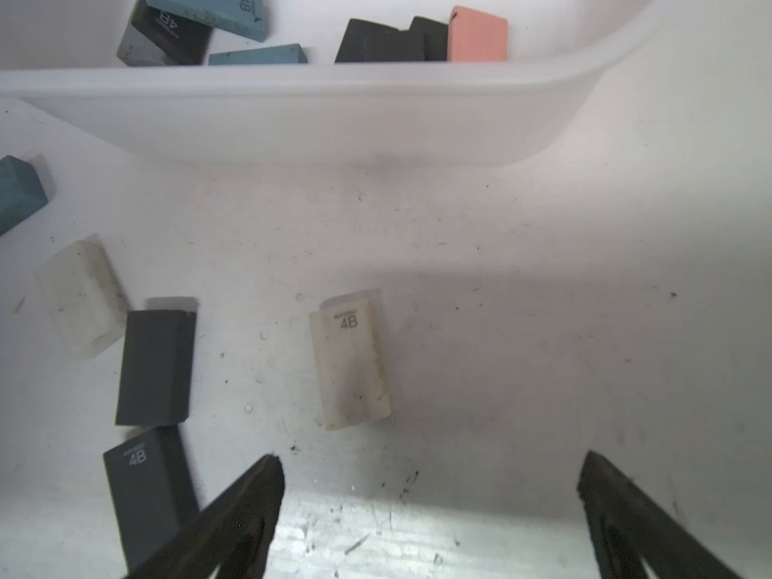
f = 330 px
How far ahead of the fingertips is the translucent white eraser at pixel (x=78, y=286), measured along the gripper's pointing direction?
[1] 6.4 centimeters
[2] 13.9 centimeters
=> [1] 6.4 centimeters
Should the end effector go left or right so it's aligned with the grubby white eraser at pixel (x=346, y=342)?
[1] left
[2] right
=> [1] left
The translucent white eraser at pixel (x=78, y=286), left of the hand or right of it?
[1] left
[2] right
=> [1] left
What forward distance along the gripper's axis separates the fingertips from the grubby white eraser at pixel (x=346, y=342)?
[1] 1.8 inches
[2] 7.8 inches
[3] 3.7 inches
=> [1] 1.8 inches
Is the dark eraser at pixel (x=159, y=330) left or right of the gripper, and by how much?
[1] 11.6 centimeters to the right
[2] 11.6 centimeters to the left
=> [2] 11.6 centimeters to the left
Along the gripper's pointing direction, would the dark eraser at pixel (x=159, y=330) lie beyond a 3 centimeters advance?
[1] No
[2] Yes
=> [2] Yes
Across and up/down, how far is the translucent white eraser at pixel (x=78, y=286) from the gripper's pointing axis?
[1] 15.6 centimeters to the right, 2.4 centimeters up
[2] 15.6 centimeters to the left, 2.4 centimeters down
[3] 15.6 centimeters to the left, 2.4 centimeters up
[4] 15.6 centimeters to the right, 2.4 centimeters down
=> [3] 15.6 centimeters to the left, 2.4 centimeters up
